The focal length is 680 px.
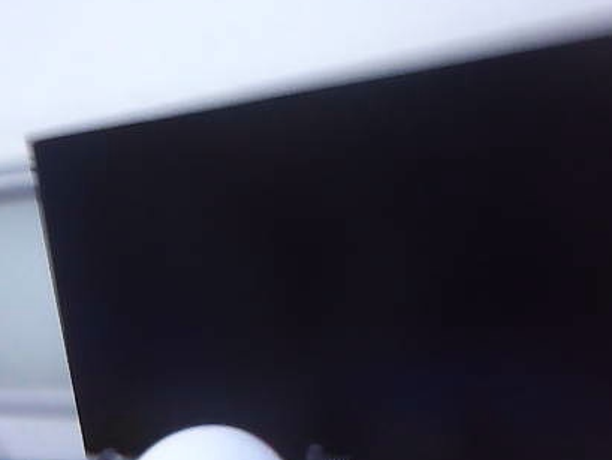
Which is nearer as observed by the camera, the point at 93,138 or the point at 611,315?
the point at 611,315

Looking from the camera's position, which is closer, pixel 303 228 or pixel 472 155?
pixel 472 155

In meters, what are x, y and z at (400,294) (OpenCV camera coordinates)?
(0.070, 0.048, 0.515)

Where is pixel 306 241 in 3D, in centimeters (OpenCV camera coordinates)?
(0.0, 0.9, 53.9)

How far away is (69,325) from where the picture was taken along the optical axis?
65.7 centimetres

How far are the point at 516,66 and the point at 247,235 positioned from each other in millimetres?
244

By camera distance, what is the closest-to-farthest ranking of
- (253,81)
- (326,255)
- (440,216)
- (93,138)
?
(440,216), (326,255), (93,138), (253,81)

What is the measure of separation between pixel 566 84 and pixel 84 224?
426 millimetres

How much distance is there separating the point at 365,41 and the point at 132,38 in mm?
265

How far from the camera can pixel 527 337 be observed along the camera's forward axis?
48.5 centimetres

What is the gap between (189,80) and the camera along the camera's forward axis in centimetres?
71.5

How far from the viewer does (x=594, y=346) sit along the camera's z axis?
0.468 meters

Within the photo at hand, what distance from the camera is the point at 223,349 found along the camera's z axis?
0.589 metres

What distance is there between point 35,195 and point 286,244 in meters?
0.382

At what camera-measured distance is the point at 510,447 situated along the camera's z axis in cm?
50.4

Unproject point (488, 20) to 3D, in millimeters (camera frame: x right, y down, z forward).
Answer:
(161, -185, 599)

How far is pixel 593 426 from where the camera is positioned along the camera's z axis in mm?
478

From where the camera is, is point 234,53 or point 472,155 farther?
point 234,53

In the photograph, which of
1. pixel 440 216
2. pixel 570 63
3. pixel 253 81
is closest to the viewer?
pixel 570 63

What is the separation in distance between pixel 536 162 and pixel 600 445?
197 millimetres

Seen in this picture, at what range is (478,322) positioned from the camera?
0.496 m

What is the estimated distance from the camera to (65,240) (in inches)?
25.19

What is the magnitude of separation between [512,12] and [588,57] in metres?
0.166
